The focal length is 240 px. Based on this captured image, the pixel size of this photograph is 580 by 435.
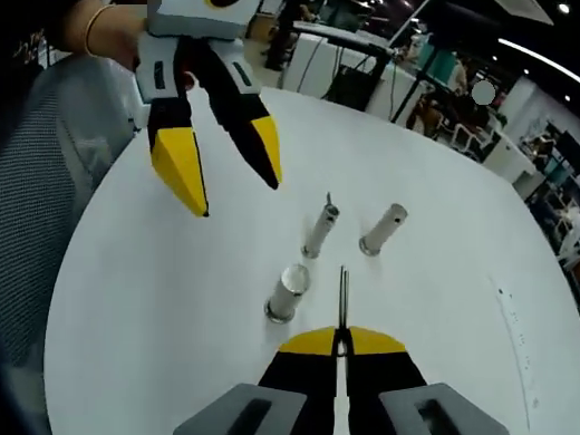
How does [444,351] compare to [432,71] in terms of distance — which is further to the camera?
[432,71]

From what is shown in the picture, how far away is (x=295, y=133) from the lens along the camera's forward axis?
14.74 inches

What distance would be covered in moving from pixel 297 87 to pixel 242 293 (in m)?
1.951

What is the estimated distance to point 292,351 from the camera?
0.080 m

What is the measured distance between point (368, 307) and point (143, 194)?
0.265 m

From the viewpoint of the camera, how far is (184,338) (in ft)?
0.501

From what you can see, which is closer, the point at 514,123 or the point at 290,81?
the point at 290,81

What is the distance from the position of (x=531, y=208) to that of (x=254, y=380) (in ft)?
14.520

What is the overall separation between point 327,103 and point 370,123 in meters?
0.114

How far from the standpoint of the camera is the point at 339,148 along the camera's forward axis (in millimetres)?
376

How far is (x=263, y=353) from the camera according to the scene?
6.32 inches

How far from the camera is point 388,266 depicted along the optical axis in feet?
0.793

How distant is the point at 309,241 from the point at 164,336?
154 millimetres

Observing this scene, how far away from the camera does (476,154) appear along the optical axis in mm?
2634

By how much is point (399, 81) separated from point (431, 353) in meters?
1.960

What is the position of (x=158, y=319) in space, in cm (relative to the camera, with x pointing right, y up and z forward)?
(-10.9, -7.9, 15.5)

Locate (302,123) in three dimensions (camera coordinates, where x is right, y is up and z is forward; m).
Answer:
(0.019, 0.171, 0.404)

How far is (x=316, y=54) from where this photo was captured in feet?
4.986

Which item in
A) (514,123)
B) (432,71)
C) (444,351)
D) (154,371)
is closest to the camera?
(154,371)

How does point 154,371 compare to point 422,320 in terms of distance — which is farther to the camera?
point 422,320

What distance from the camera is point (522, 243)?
374mm

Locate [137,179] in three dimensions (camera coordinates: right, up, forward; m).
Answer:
(-0.185, 0.046, 0.238)

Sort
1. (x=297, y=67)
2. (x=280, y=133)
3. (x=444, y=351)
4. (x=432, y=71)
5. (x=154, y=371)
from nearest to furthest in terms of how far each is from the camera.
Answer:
(x=154, y=371)
(x=444, y=351)
(x=280, y=133)
(x=432, y=71)
(x=297, y=67)
